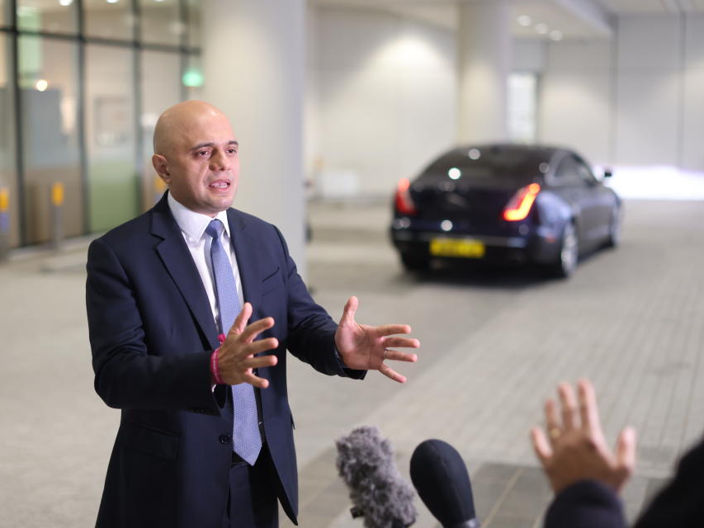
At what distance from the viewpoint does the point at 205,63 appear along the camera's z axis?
9.51m

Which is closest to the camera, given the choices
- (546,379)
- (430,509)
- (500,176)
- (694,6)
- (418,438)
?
(430,509)

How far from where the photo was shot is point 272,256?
3.00 metres

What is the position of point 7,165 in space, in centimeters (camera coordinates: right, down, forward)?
(-460, -132, 1379)

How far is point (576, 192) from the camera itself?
12.4m

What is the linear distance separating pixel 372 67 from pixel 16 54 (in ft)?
40.2

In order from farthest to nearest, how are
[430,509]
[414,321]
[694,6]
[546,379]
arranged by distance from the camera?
1. [694,6]
2. [414,321]
3. [546,379]
4. [430,509]

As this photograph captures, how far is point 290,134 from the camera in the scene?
954 centimetres

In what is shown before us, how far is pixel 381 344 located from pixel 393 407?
12.7 feet

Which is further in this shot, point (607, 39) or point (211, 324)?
point (607, 39)

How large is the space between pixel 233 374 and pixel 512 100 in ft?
105

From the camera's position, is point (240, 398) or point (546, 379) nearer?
point (240, 398)

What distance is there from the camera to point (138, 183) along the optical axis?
17.3m

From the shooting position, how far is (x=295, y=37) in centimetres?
950

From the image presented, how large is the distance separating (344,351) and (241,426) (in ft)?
1.14

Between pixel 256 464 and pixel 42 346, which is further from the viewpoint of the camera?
pixel 42 346

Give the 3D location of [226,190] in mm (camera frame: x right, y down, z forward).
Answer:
(-340, -198, 2799)

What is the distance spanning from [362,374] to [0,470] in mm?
3224

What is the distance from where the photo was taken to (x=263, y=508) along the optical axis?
9.56ft

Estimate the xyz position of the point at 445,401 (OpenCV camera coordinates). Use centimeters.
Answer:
(61, 90, 679)

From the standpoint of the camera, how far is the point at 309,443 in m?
5.90

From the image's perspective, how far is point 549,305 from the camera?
10380 millimetres

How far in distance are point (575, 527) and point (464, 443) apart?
14.3ft
